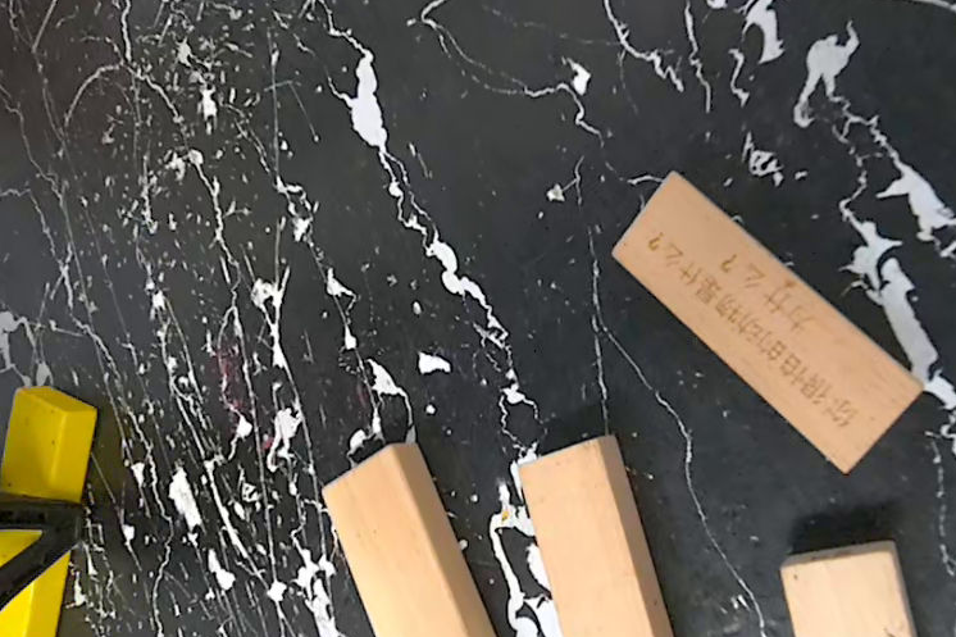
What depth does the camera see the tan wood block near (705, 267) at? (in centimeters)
20.7 centimeters.
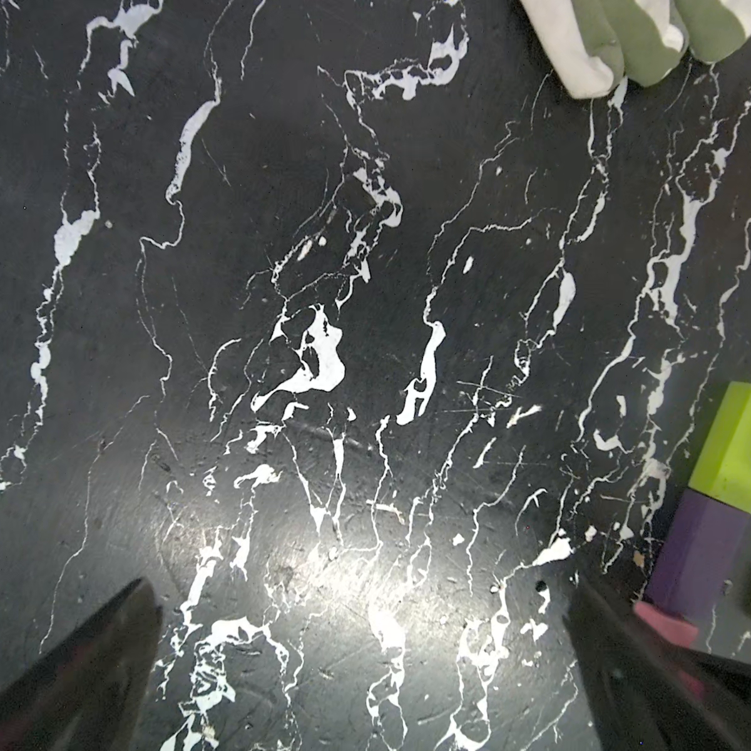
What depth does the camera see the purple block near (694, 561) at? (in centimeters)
22.3 centimeters.
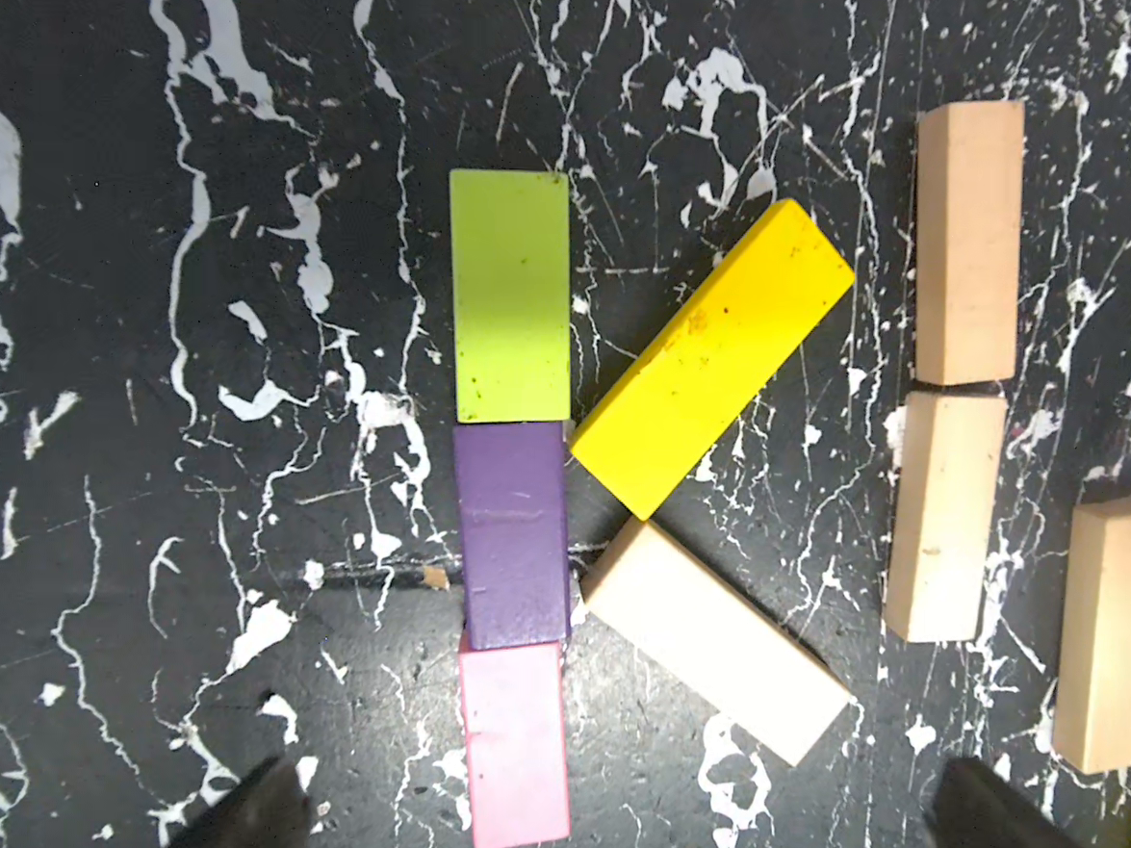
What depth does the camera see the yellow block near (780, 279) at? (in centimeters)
18.0 centimeters.
